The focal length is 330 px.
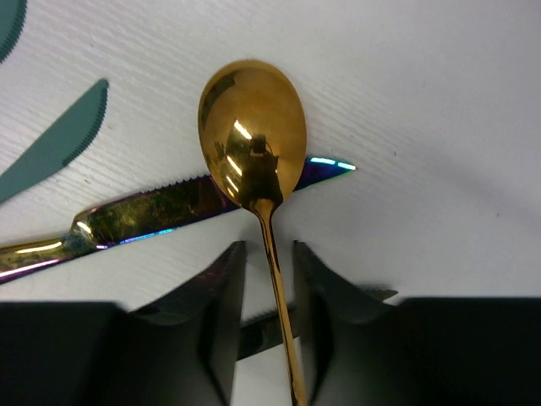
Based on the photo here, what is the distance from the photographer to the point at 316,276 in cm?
9.8

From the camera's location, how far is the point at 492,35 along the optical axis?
120 millimetres

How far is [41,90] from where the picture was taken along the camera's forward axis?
0.395ft

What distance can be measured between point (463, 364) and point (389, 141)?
0.377ft

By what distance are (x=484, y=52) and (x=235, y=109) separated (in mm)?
95

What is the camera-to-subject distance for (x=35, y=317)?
0.108 feet

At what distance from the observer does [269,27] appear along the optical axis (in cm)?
11.6

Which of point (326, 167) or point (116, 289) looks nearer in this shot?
point (326, 167)

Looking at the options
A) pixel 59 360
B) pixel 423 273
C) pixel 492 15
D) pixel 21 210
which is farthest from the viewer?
pixel 423 273

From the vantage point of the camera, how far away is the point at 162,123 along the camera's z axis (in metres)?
0.127

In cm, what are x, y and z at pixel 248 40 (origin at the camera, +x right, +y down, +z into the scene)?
(-0.7, -5.7, 11.7)

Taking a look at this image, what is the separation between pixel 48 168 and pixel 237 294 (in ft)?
0.295

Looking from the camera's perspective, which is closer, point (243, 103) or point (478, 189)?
point (243, 103)

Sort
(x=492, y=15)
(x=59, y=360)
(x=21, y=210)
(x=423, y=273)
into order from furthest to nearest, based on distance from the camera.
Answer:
(x=423, y=273) → (x=21, y=210) → (x=492, y=15) → (x=59, y=360)

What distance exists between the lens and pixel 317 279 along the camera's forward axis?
0.095 m

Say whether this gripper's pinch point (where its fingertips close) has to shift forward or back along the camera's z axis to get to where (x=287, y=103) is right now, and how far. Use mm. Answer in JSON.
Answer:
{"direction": "back", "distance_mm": 28}

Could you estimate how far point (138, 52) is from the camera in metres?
0.117

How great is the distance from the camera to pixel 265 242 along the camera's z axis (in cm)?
13.9

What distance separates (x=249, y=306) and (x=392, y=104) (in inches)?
4.34

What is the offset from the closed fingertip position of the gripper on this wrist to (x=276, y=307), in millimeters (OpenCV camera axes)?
(4, 31, 13)

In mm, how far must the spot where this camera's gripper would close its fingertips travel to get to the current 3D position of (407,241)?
63

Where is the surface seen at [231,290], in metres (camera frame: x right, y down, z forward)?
(-0.011, 0.026, 0.099)

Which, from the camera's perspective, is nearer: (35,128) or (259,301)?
(35,128)

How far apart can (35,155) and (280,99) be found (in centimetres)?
9.7

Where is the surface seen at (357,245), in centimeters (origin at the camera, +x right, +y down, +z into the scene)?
(4.1, 2.0, 15.1)

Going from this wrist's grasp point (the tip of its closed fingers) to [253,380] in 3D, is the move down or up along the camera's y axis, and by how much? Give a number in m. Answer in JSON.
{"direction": "down", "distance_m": 0.077}

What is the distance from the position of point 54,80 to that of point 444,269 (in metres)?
0.183
